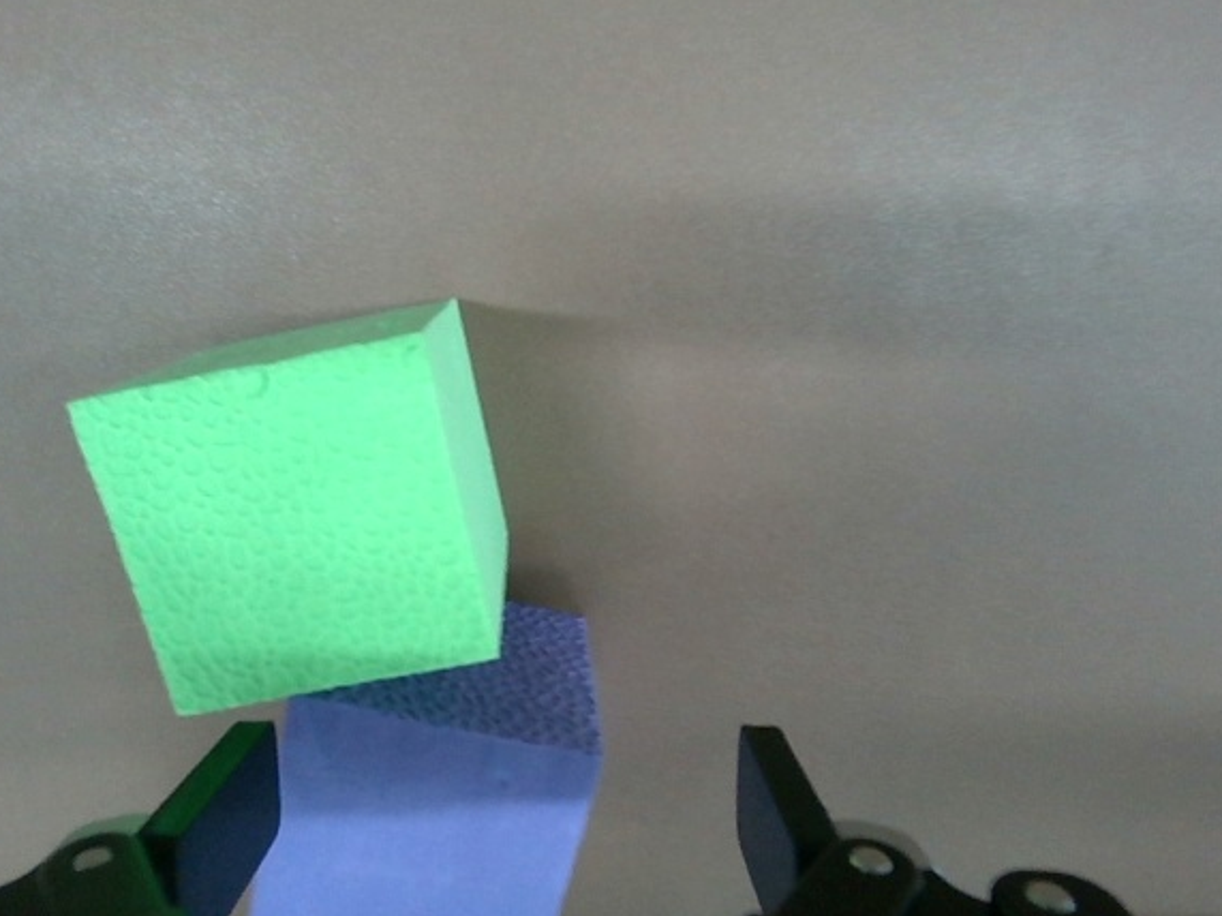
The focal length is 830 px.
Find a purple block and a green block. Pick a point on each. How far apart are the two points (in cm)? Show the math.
Purple block: at (435, 790), depth ≈ 15.8 cm
Green block: at (298, 491), depth ≈ 13.9 cm
Difference in the image plane ≈ 6.1 cm
Depth difference = 15.8 - 13.9 = 1.9 cm
Straight-line distance = √(difference in the image plane² + depth difference²) = √(6.1² + 1.9²) = 6.4 cm
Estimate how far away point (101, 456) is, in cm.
13.6
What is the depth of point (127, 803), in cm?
22.6
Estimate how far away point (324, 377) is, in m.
0.134
